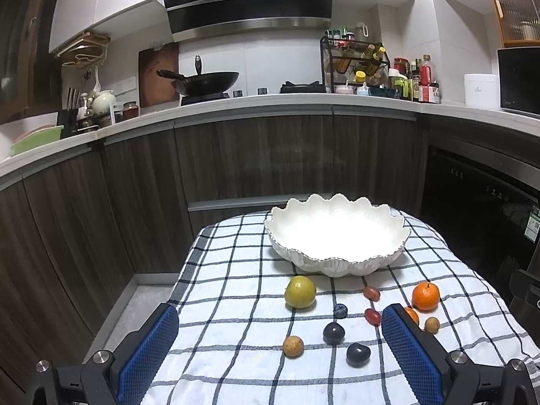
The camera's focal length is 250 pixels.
<question>How far should the jaws open to grab the green apple (millimetres)? A rough figure will do.</question>
<answer>46 millimetres</answer>
<question>As seen in the photo, which lies farther from the camera: the wok or the white scalloped bowl?</question>
<answer>the wok</answer>
<question>Measure how far the checked cloth at (243, 387) and the spice rack at (357, 66) are from each other. Give it in millimetres. A rough figure will do.</question>
<answer>1407 millimetres</answer>
